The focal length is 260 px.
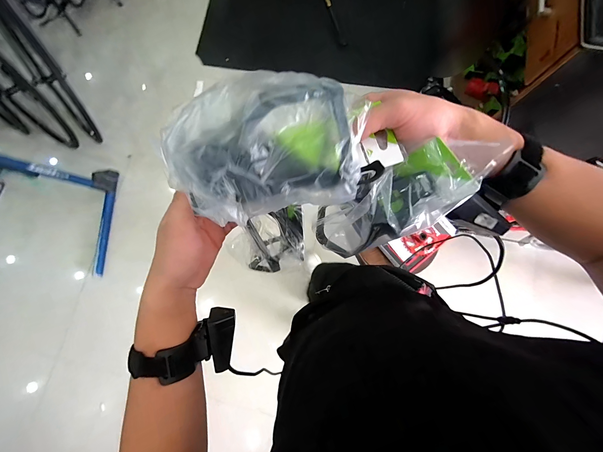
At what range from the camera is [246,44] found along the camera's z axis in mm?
1969

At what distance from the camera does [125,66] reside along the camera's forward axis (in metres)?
1.768

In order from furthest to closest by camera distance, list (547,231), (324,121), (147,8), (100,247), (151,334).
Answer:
(147,8) > (100,247) > (547,231) > (151,334) > (324,121)

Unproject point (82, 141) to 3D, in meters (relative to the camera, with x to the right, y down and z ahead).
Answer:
(-1.394, -0.541, 1.630)

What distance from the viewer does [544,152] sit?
24.9 centimetres

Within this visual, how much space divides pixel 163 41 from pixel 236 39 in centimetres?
51.2

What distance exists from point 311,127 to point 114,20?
8.331 ft

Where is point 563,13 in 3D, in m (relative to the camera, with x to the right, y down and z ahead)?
(0.780, -0.631, 0.760)

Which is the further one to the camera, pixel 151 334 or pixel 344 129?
pixel 151 334

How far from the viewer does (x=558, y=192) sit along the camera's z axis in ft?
0.846

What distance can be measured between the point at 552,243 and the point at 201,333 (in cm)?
41.3

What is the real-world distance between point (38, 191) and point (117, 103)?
0.744 m

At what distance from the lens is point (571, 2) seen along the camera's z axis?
737 mm

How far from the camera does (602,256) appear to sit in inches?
10.69

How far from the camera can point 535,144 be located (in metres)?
0.254

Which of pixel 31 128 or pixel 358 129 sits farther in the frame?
pixel 31 128

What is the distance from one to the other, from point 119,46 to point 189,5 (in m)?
0.578

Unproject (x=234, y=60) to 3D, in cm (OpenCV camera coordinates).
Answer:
(-50.2, -124.9, 192.5)

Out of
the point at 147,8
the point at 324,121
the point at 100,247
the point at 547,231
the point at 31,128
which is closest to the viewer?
the point at 324,121

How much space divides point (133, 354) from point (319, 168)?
0.253m

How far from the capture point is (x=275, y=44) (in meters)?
2.021

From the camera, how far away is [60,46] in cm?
170.4

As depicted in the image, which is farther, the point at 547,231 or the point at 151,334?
the point at 547,231
